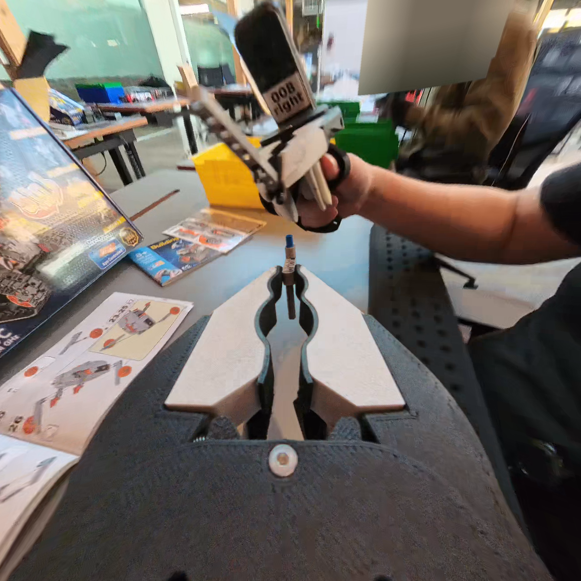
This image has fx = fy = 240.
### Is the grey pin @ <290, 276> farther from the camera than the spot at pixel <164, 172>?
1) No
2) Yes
1) No

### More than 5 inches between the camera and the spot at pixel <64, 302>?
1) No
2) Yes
2) Yes

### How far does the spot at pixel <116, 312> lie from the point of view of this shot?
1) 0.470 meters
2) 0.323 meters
2) 0.323 meters

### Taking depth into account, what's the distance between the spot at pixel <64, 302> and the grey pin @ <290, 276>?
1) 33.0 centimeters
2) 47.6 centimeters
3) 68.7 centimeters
1) 33.0 centimeters

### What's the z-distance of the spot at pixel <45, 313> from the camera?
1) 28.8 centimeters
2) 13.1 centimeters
1) 28.8 centimeters

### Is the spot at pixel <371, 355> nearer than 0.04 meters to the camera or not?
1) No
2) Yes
1) No

